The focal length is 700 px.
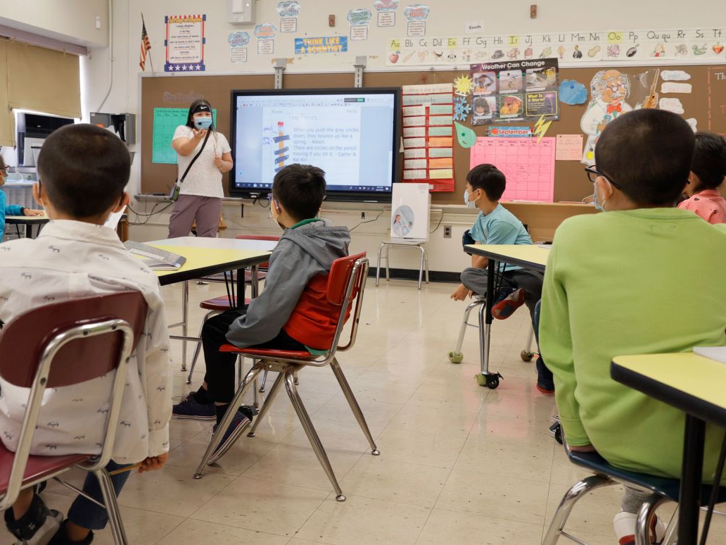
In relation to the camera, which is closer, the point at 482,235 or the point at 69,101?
the point at 482,235

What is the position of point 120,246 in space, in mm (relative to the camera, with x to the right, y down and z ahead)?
(-453, -48, 1307)

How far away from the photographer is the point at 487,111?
5.97 meters

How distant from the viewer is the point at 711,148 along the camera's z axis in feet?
8.15

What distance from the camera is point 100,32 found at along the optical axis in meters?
6.86

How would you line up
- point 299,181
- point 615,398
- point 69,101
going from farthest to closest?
point 69,101, point 299,181, point 615,398

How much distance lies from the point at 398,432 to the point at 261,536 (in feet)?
2.88

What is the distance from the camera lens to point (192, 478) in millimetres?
2110

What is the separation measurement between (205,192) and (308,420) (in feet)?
12.6

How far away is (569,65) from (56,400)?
539 centimetres

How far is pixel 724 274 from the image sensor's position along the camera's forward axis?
119 centimetres

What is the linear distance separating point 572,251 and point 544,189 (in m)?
4.84

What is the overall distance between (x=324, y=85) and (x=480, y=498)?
490cm

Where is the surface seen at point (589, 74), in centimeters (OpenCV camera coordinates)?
(182, -160, 571)

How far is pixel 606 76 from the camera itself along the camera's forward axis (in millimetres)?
5670

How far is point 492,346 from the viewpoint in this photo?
3.98 metres

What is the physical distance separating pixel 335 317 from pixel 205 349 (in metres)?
0.45

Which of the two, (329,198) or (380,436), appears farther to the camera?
(329,198)

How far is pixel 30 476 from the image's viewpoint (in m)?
1.14

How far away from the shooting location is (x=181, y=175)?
554cm

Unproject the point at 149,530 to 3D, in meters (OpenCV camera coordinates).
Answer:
(-0.54, 0.66, 1.79)

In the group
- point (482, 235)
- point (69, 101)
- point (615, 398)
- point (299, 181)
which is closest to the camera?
point (615, 398)
